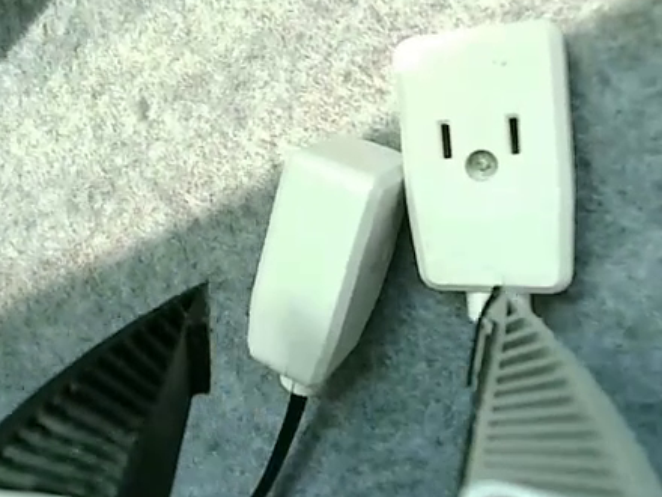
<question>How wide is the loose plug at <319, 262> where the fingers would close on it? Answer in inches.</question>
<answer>Something like 1 inch.</answer>
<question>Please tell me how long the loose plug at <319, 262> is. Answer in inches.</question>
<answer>It's 2 inches long.</answer>
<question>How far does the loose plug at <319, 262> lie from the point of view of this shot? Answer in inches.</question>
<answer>It's about 6 inches away.</answer>
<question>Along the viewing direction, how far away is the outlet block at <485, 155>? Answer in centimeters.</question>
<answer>It's about 13 centimeters away.</answer>
